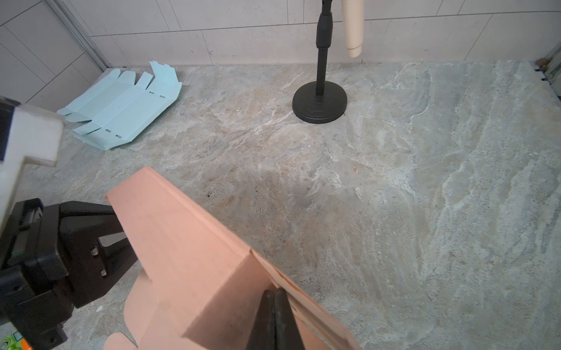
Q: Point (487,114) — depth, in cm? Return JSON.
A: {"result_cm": 36.0}
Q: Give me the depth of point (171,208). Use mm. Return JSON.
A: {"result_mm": 121}
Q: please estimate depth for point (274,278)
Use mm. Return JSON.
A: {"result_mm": 93}
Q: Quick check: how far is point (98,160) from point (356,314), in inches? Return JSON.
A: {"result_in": 22.3}
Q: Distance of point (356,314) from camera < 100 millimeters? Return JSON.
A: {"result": false}
